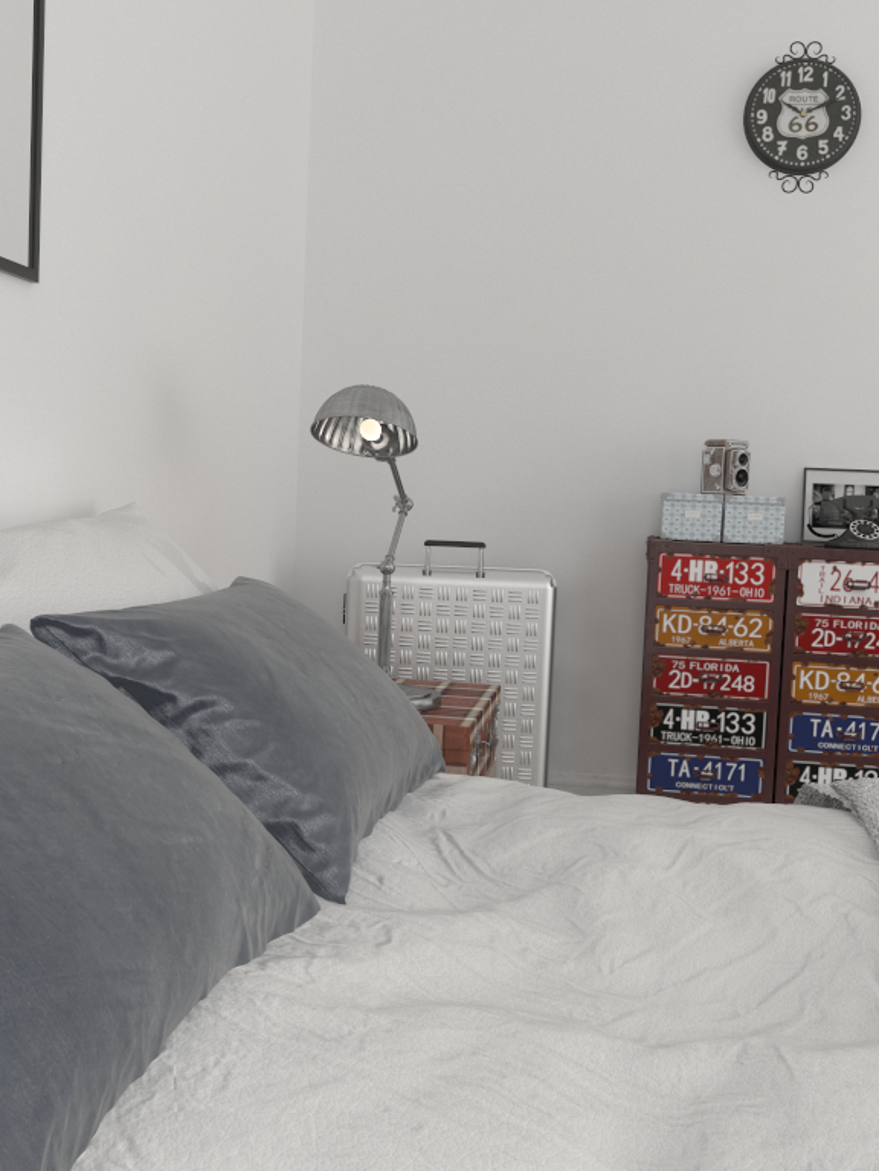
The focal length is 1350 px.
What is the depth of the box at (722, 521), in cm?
383.0
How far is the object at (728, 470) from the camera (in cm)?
382.2
